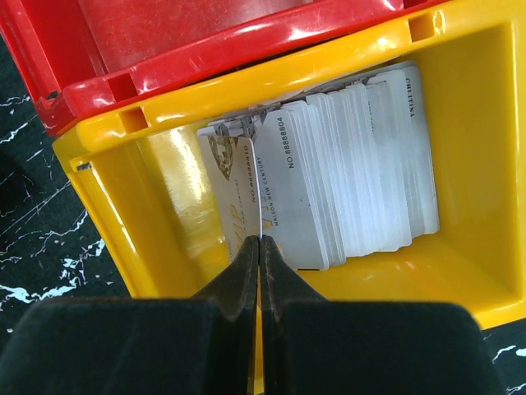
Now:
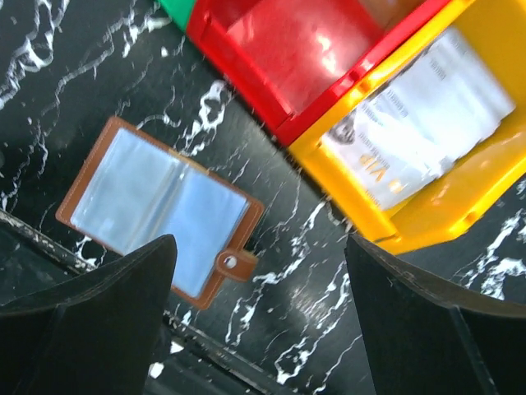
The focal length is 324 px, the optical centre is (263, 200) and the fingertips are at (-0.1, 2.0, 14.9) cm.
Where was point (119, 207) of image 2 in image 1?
out of view
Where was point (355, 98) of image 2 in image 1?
[107, 134]
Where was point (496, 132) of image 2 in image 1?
[399, 251]
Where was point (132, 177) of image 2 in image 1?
out of view
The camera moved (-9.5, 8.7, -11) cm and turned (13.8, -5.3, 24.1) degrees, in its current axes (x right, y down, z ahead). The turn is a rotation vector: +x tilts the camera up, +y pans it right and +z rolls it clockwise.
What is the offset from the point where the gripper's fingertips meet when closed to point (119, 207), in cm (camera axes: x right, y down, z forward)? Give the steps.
Match in image 1: out of view, so can't triangulate
Depth ≈ 27.8 cm
Right of the camera = (x - centre x) × depth / focal length = (119 - 263) × 27.8 / 324 = -12.4 cm
Down from the camera = (y - centre y) × depth / focal length = (207 - 200) × 27.8 / 324 = 0.6 cm
Offset = (right, down, depth) - fingertips = (-12.4, 0.6, 27.8) - (-0.1, 2.0, 14.9) = (-12.3, -1.4, 12.9) cm
Would the fingertips close on that exact spot? no
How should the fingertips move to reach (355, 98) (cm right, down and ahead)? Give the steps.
Match in image 1: (107, 134)
Lens distortion: small
Without the rotation = (107, 134) rotated by (-13.8, 5.3, -24.1) degrees = (145, 272)
Parallax in x = 145 - 355 = -210 px
Pixels from centre = 145 - 263 = -118 px
Depth = (focal length × move right - pixels from centre × move ahead) / parallax = (324 × (-9.5) - (-118) × (-11)) / (-210) = (-3078 - 1298) / (-210) = -4376 / (-210) = 20.8 cm
Right of the camera = (x - centre x) × depth / focal length = (355 - 263) × 20.8 / 324 = 5.9 cm
Down from the camera = (y - centre y) × depth / focal length = (98 - 200) × 20.8 / 324 = -6.5 cm
Offset = (right, down, depth) - fingertips = (5.9, -6.5, 20.8) - (-0.1, 2.0, 14.9) = (6.0, -8.5, 5.9) cm
Would the fingertips close on that exact spot? no
